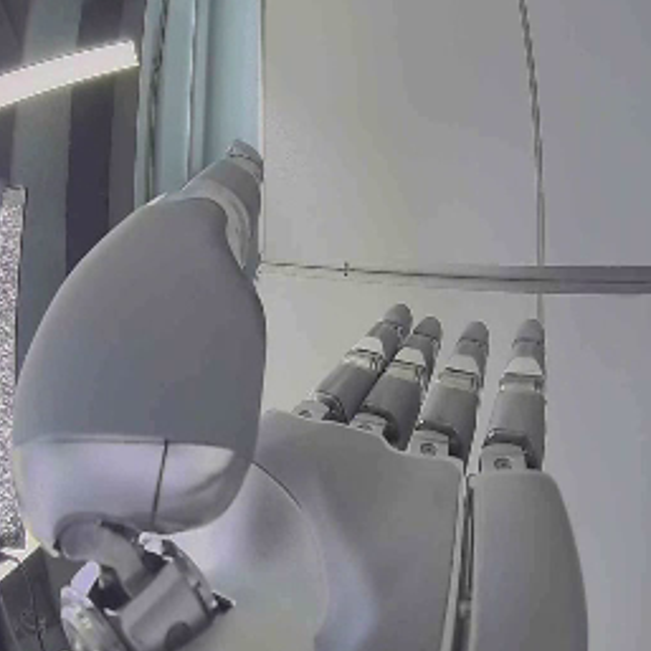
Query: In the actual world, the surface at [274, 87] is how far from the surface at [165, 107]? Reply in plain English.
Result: It's about 30.1 in.
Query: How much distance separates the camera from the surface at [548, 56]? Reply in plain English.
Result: 24.0 in, roughly.
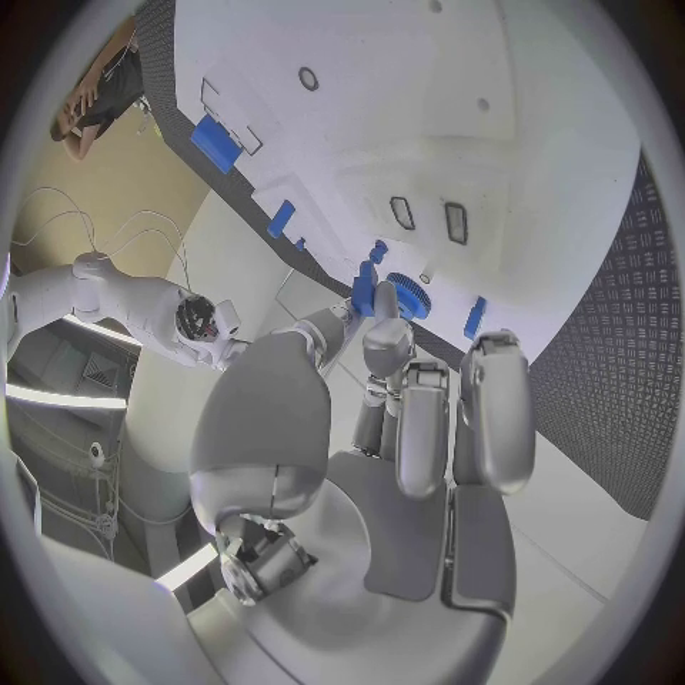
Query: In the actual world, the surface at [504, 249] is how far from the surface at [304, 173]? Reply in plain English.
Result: It's about 6.8 in.
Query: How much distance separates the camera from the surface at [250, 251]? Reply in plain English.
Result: 52.7 in, roughly.
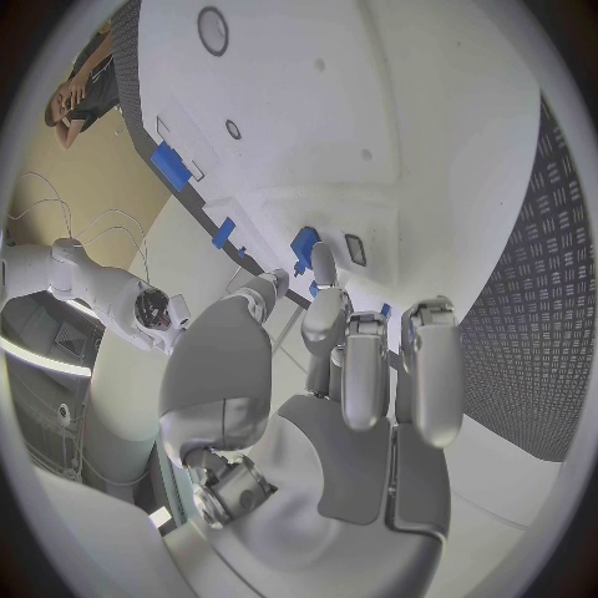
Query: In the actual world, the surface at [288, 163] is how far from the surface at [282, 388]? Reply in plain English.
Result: It's about 42.7 in.
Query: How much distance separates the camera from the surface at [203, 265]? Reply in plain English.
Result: 53.9 in, roughly.
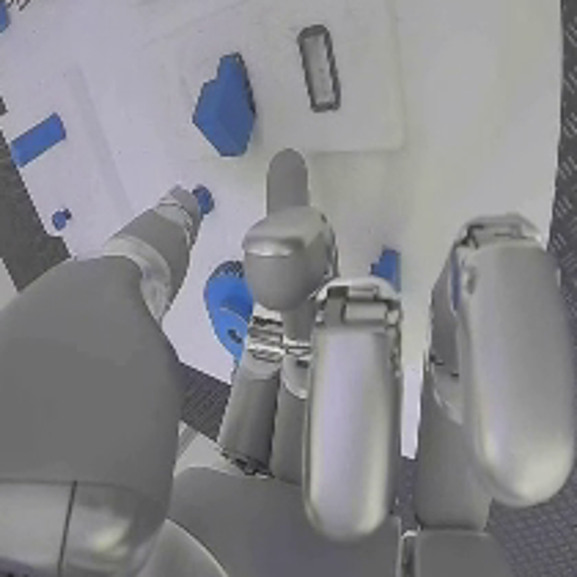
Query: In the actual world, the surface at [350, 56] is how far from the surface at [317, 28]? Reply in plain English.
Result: It's about 0.5 in.
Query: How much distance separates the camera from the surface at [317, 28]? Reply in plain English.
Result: 4.5 in, roughly.
